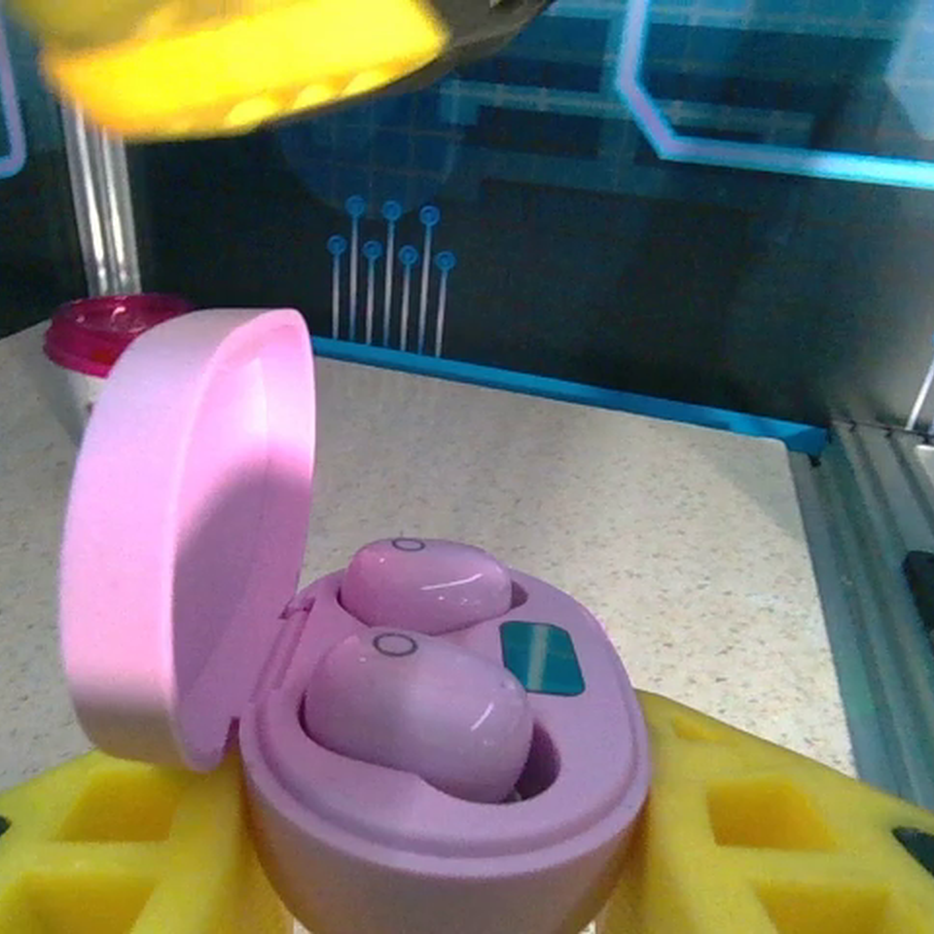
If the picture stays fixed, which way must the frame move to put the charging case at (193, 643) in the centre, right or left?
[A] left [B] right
[A] left

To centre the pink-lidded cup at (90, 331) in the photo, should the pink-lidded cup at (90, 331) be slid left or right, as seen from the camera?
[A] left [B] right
[B] right

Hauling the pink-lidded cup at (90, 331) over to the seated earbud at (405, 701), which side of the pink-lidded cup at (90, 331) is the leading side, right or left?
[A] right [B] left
[A] right

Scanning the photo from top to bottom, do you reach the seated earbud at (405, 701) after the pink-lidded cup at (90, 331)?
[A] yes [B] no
[A] yes

